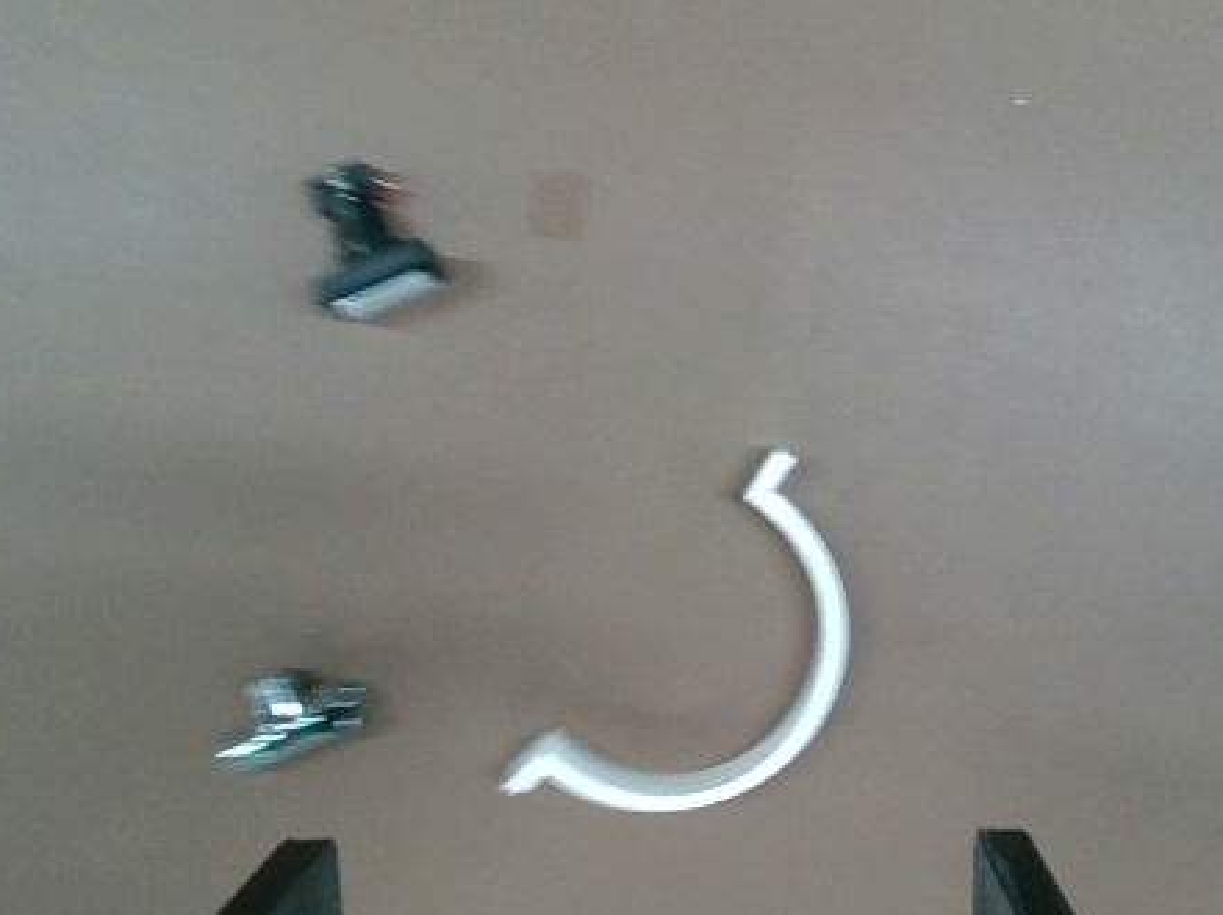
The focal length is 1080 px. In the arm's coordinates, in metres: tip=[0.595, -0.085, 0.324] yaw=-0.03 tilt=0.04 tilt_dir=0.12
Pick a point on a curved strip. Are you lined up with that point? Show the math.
Curved strip: at (558, 758)
Going straight down, the gripper lands at: (677, 530)
Error right in the image ≈ -0.056 m
Error up in the image ≈ -0.101 m
Image right, in the arm's axes = (cos(yaw), sin(yaw)) = (cos(-0.03), sin(-0.03)) = (1.000, -0.030)
Image up, in the arm's axes = (-sin(yaw), cos(yaw)) = (0.030, 1.000)
Move = error right × image right + error up × image up = -0.056 × (1.000, -0.030) + (-0.101) × (0.030, 1.000) = (-0.059, -0.099) m
New position = tip + move = (0.595, -0.085) + (-0.059, -0.099) = (0.536, -0.184) m
Length of the move = √((-0.059)² + (-0.099)²) = 0.115 m
Lined up (within 0.02 m)? 0.115 ≥ 0.02, so no
